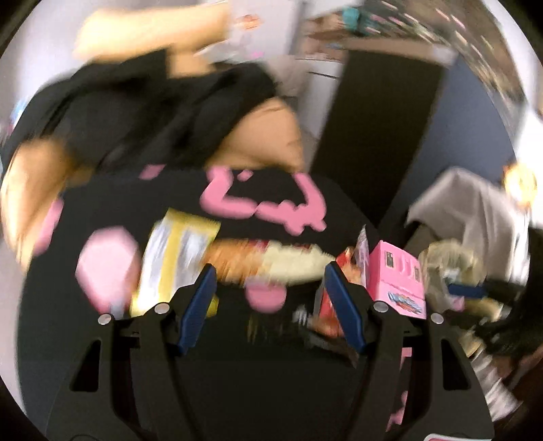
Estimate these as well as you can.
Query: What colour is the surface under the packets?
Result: black with pink shapes
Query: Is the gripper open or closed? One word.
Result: open
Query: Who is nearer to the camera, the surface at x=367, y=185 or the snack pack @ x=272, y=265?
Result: the snack pack @ x=272, y=265
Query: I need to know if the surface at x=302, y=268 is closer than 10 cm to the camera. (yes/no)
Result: no
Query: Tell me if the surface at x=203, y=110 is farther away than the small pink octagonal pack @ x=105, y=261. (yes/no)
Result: yes
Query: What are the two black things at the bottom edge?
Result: gripper fingers
